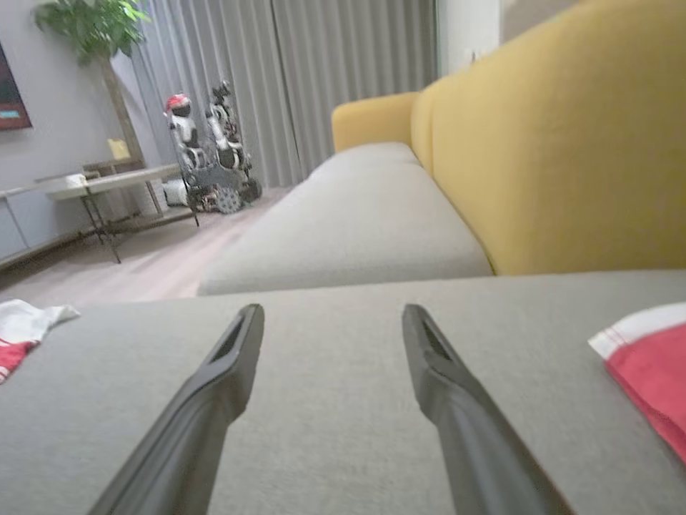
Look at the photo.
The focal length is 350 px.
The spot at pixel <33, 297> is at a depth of 1.70 metres.
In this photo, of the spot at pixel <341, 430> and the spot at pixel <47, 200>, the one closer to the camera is the spot at pixel <341, 430>.
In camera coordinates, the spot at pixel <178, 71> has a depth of 3.66 metres.
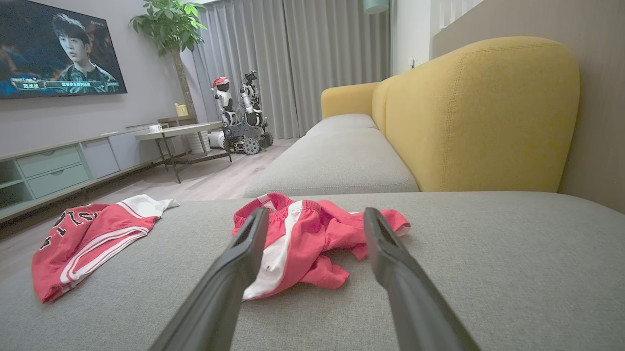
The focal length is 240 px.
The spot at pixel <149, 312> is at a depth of 0.28 metres.
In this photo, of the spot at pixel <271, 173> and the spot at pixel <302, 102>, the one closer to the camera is the spot at pixel <271, 173>.
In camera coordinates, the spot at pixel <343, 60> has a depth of 3.45 metres.
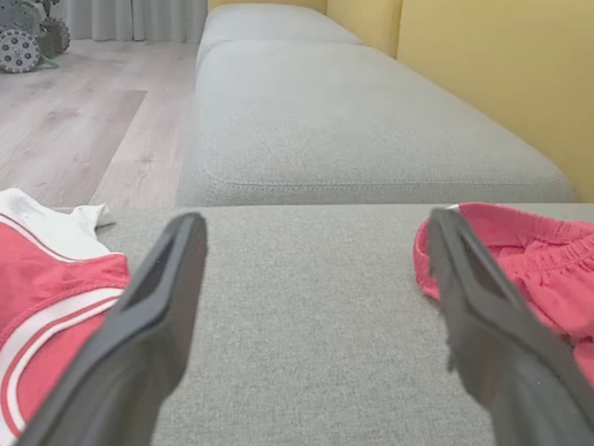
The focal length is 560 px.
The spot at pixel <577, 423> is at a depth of 0.06 metres.
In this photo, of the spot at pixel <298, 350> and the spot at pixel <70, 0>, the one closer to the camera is the spot at pixel <298, 350>.
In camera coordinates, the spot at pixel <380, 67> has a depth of 1.36 metres.
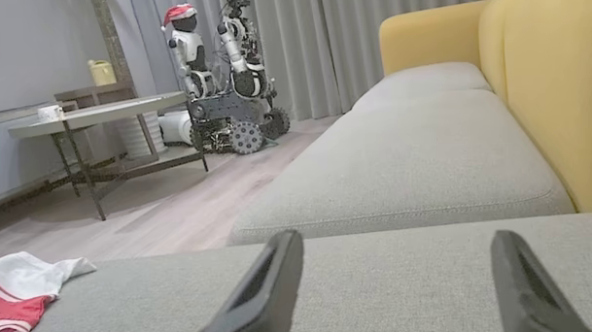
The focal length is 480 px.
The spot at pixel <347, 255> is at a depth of 0.49 metres.
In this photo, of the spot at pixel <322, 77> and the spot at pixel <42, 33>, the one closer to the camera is the spot at pixel <42, 33>.
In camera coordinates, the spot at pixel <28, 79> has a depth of 3.29 metres.
